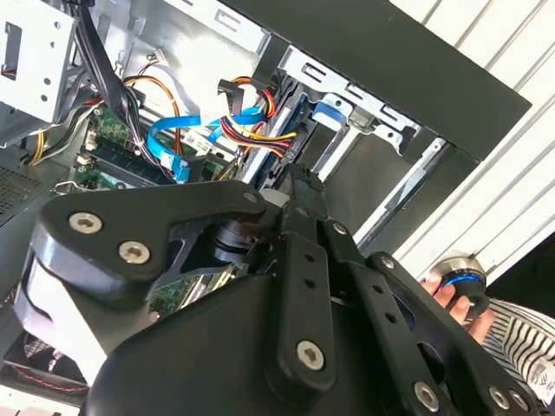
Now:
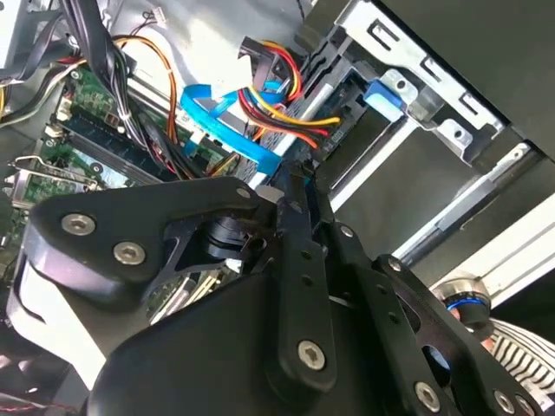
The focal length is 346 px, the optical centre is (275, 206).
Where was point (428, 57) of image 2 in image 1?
[350, 84]
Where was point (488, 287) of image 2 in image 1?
[482, 263]
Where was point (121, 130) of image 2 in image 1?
[138, 153]
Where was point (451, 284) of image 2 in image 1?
[447, 263]
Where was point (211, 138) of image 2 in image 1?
[214, 152]
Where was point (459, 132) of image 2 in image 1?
[390, 133]
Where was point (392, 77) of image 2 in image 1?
[330, 98]
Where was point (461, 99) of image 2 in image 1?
[382, 110]
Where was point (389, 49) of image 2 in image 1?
[320, 81]
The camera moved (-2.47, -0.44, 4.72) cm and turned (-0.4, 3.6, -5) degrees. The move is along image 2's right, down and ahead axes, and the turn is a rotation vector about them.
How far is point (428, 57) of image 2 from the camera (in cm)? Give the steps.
In image 1: (350, 84)
Lens distortion: small
Corrected for the turn = (350, 84) rotated by (0.4, -3.6, 5) degrees = (338, 89)
Parallax in x = 338 - 428 = -90 px
Pixels from centre = 338 - 275 = 63 px
Depth = (focal length · move right - pixels from centre · move ahead) / parallax = (346 · (-2.47) - 63 · 4.72) / (-90) = (-854.62 - 297.36) / (-90) = -1151.98 / (-90) = 12.8 cm
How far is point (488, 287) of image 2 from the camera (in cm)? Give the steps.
In image 1: (482, 263)
Lens distortion: small
Corrected for the turn = (482, 263) rotated by (0.4, -3.6, 5) degrees = (448, 275)
Parallax in x = 448 - 488 = -40 px
Pixels from centre = 448 - 275 = 173 px
Depth = (focal length · move right - pixels from centre · move ahead) / parallax = (346 · (-2.47) - 173 · 4.72) / (-40) = (-854.62 - 816.56) / (-40) = -1671.18 / (-40) = 41.8 cm
